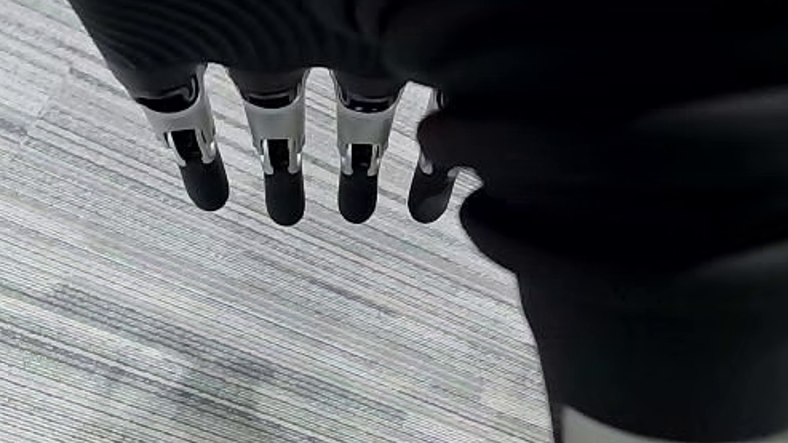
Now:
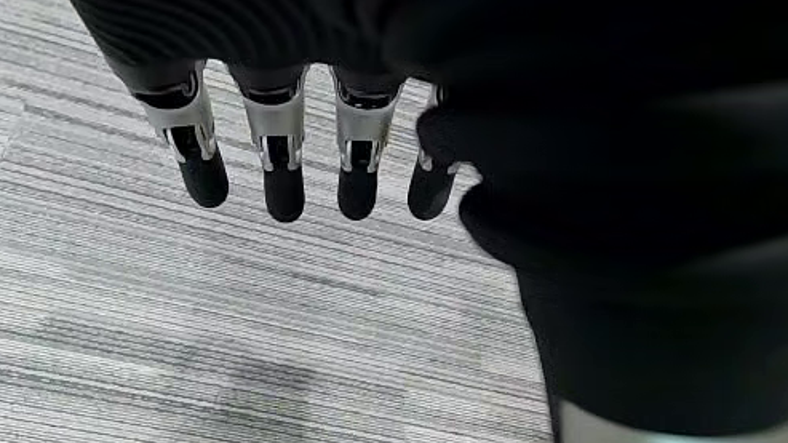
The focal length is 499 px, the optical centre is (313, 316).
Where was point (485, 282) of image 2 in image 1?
[494, 317]
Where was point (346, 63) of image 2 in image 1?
on the gripper
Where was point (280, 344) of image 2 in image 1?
[288, 347]
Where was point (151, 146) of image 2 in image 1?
hidden
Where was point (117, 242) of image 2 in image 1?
[142, 219]
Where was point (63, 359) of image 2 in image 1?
[69, 328]
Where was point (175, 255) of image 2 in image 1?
[197, 241]
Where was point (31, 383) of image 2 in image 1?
[33, 347]
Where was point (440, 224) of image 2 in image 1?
[460, 254]
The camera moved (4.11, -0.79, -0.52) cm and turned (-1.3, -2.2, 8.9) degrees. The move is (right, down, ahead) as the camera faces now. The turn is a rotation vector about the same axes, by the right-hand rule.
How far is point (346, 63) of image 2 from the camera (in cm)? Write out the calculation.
Match in image 1: it moves with the camera, so can't triangulate
Estimated depth ≈ 9.1 cm
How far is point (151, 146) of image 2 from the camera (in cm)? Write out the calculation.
Match in image 1: hidden, so can't triangulate
Estimated depth ≈ 67.7 cm
